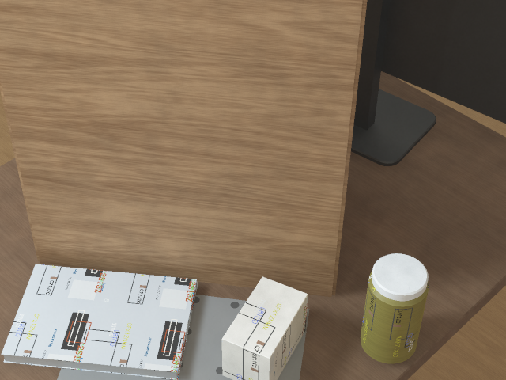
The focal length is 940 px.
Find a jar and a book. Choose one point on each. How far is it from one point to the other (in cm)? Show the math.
Jar: at (394, 308), depth: about 118.4 cm
Book: at (102, 321), depth: about 129.3 cm
Gap in the image plane: about 38.8 cm
Depth gap = 129.3 - 118.4 = 10.9 cm
Distance = sqrt(gap in the image plane^2 + depth gap^2) = sqrt(38.8^2 + 10.9^2) = 40.3 cm
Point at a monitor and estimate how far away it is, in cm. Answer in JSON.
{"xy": [428, 59], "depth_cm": 147.7}
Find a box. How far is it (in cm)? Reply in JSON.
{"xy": [264, 332], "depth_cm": 120.4}
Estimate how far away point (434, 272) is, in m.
1.390
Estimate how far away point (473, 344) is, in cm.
244.5
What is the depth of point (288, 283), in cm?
134.7
